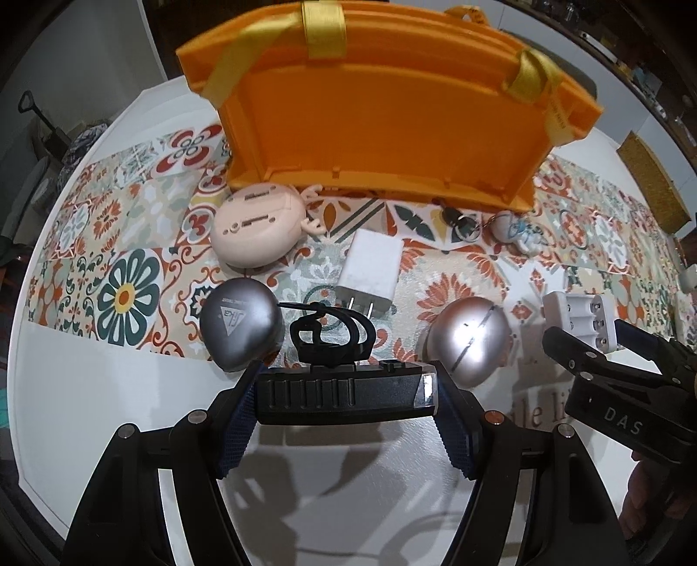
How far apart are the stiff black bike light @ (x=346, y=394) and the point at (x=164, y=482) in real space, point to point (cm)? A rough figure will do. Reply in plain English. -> Around 18 cm.
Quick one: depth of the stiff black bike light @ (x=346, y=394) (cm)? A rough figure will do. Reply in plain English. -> 9 cm, roughly.
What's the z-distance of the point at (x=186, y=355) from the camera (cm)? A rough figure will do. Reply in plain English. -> It's 17 cm away.
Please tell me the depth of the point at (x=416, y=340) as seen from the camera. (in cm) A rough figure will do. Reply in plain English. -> 17 cm from the camera.
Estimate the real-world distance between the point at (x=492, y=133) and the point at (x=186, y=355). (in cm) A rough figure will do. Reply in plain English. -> Around 27 cm, point to point.
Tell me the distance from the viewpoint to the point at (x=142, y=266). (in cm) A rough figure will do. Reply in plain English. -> The camera is 19 cm from the point at (x=142, y=266).
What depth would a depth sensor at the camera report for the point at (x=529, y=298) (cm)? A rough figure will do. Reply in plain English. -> That's 19 cm.
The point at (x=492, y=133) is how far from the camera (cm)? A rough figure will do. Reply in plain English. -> Approximately 14 cm.
